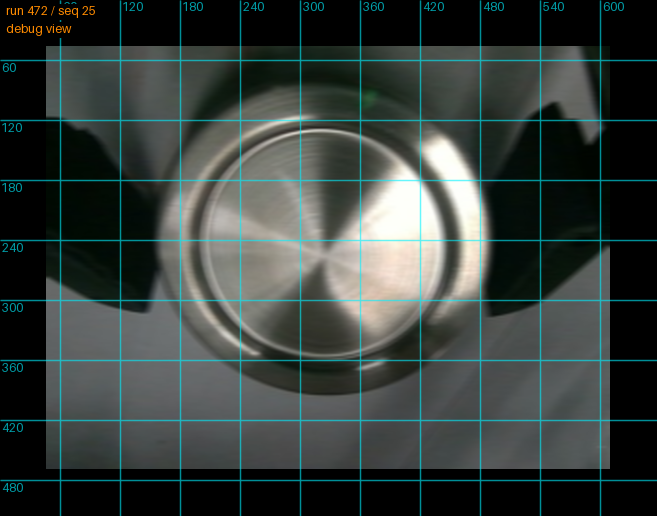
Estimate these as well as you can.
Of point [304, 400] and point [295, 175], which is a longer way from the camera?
That would be point [304, 400].
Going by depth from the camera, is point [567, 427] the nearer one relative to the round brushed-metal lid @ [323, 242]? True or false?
false
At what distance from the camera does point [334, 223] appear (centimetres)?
Close to 7.3 centimetres.
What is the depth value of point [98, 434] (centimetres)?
I'd say 12.7 centimetres.
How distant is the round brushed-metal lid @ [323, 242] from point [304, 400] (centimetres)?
Approximately 6.4 centimetres.
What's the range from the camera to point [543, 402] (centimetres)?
Depth: 11.3 centimetres.
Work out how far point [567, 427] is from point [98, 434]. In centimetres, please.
~15.1 centimetres
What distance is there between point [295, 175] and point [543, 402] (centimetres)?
Looks like 10.3 centimetres.
